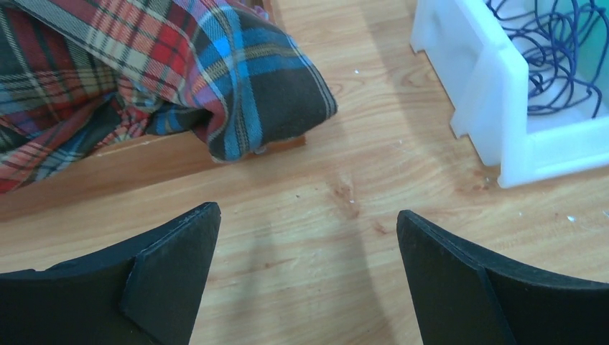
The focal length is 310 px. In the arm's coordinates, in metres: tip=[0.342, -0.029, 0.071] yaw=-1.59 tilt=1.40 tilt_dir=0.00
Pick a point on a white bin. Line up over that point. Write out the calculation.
White bin: at (549, 146)
Going straight down, the gripper lands at: (322, 250)
Offset right in the picture ≈ 0.129 m
Offset up in the picture ≈ 0.040 m
Picture right, in the arm's axes = (cos(yaw), sin(yaw)) = (cos(-1.59), sin(-1.59)) = (-0.019, -1.000)
Picture up, in the arm's axes = (-sin(yaw), cos(yaw)) = (1.000, -0.019)
Move = offset right * picture right + offset up * picture up = 0.129 * (-0.019, -1.000) + 0.040 * (1.000, -0.019) = (0.038, -0.130) m
Goal = tip + move = (0.342, -0.029) + (0.038, -0.130) = (0.380, -0.159) m
Length of the move = sqrt(0.038^2 + (-0.130)^2) = 0.135 m
Lined up before moving (within 0.02 m)? 0.135 >= 0.02, so no
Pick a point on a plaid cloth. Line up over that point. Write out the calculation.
Plaid cloth: at (123, 68)
Going straight down, the gripper lands at: (322, 250)
Offset right in the picture ≈ -0.077 m
Offset up in the picture ≈ 0.052 m
Picture right, in the arm's axes = (cos(yaw), sin(yaw)) = (cos(-1.59), sin(-1.59)) = (-0.019, -1.000)
Picture up, in the arm's axes = (-sin(yaw), cos(yaw)) = (1.000, -0.019)
Move = offset right * picture right + offset up * picture up = -0.077 * (-0.019, -1.000) + 0.052 * (1.000, -0.019) = (0.053, 0.076) m
Goal = tip + move = (0.342, -0.029) + (0.053, 0.076) = (0.395, 0.047) m
Length of the move = sqrt(0.053^2 + 0.076^2) = 0.093 m
Lined up before moving (within 0.02 m)? 0.093 >= 0.02, so no
